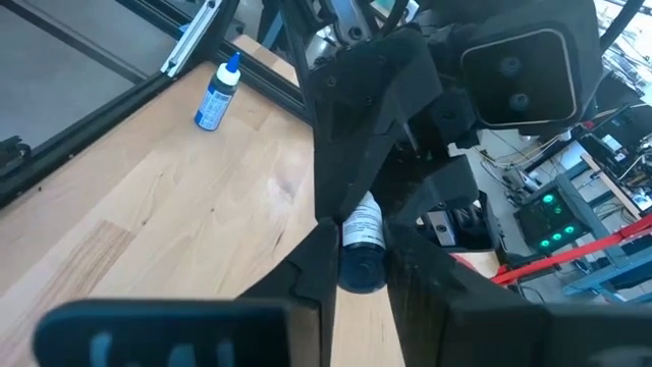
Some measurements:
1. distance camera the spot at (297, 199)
Roughly 48 cm.
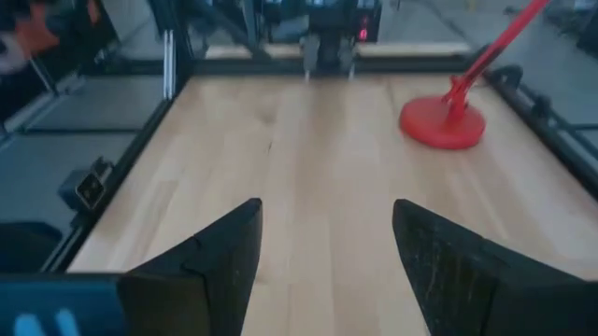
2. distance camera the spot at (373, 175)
Roughly 48 cm.
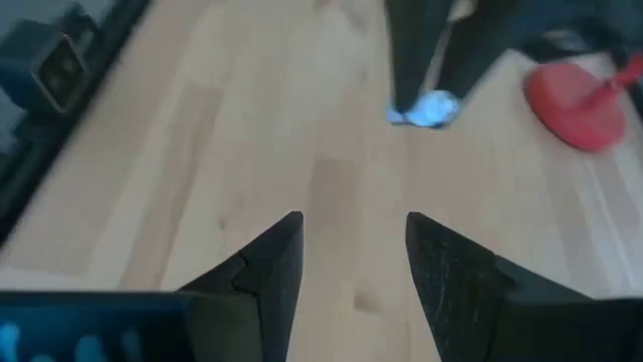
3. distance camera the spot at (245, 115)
Roughly 30 cm.
